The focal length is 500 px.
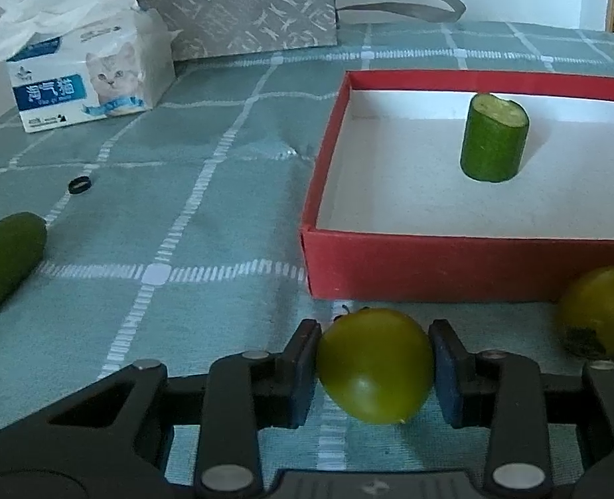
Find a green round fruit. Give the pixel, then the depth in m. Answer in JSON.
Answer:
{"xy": [376, 367], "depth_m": 0.127}

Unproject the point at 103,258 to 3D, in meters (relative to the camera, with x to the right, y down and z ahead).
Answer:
(-0.104, 0.006, 0.238)

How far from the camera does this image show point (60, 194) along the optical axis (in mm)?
294

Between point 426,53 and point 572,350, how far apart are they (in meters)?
0.378

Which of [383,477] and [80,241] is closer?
[383,477]

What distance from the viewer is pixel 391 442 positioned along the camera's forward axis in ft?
0.474

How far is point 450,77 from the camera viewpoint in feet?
1.034

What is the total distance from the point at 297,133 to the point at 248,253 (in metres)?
0.127

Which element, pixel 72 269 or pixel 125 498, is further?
pixel 72 269

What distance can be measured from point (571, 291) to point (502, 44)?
16.67 inches

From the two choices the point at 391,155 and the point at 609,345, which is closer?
the point at 609,345

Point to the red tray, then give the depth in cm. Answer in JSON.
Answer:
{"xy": [512, 279], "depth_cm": 17.4}

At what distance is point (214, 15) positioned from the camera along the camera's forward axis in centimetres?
45.7

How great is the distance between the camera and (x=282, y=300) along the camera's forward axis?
0.201m

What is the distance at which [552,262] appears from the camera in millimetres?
165

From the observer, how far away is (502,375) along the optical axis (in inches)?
3.56

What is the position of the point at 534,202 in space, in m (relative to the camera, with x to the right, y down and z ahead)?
(0.116, -0.023, 0.235)

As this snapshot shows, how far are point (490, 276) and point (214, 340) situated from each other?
0.351 feet

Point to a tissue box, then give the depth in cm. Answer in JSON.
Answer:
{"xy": [81, 80], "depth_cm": 36.6}

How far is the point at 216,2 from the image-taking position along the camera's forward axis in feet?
1.491
